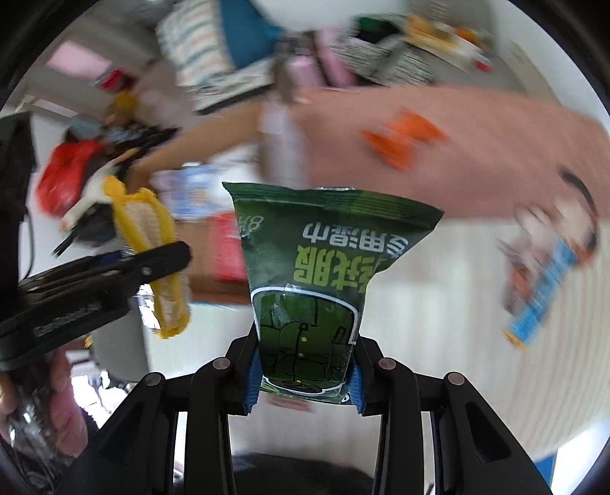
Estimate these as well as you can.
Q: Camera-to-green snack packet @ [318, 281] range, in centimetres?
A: 7.8
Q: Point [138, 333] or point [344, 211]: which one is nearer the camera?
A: point [344, 211]
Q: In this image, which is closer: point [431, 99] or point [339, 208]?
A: point [339, 208]
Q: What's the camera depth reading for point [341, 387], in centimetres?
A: 9.0
